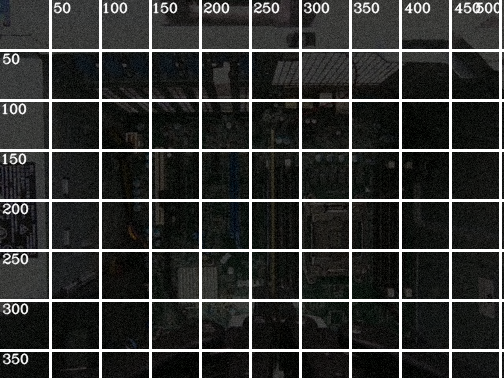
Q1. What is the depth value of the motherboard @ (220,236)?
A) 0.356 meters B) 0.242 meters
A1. A)

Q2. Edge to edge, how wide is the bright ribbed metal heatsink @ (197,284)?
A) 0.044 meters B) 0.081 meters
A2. A)

